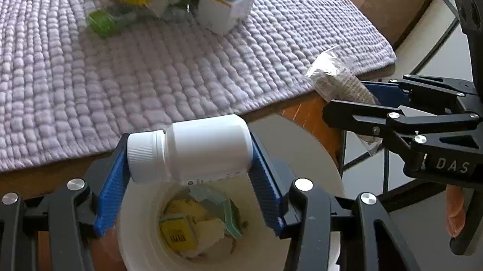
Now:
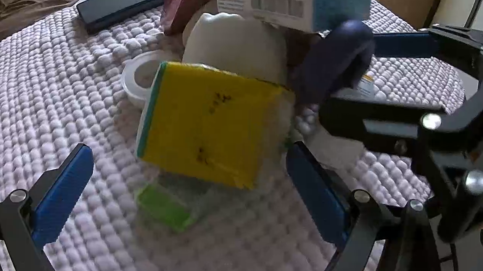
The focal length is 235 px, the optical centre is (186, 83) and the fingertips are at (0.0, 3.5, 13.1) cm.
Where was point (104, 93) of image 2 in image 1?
out of view
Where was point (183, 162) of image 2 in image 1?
out of view
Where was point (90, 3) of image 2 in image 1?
out of view
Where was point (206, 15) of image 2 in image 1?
out of view
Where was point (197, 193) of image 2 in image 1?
[122, 14]
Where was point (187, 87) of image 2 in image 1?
out of view
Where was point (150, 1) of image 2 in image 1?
out of view
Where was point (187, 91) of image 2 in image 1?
out of view
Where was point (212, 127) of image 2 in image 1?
out of view
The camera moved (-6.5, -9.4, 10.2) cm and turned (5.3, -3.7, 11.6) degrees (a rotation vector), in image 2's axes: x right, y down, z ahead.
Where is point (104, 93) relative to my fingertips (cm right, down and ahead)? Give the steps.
Match in image 1: out of view, so can't triangulate
Estimated depth ≈ 18.9 cm
Right of the camera ≈ -6.9 cm
Down from the camera ≈ 0.8 cm
From the fingertips = (right, down, depth) − fingertips = (-6.9, 0.8, 18.9) − (0.0, 3.5, 13.1) = (-6.9, -2.7, 5.8) cm
Between the fingers? no
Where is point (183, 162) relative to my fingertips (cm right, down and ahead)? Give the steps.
Match in image 1: out of view, so can't triangulate
Estimated depth ≈ 11.1 cm
Right of the camera ≈ -0.2 cm
Down from the camera ≈ 3.9 cm
From the fingertips = (right, down, depth) − fingertips = (-0.2, 3.9, 11.1) − (0.0, 3.5, 13.1) = (-0.2, 0.4, -2.0) cm
Between the fingers? yes
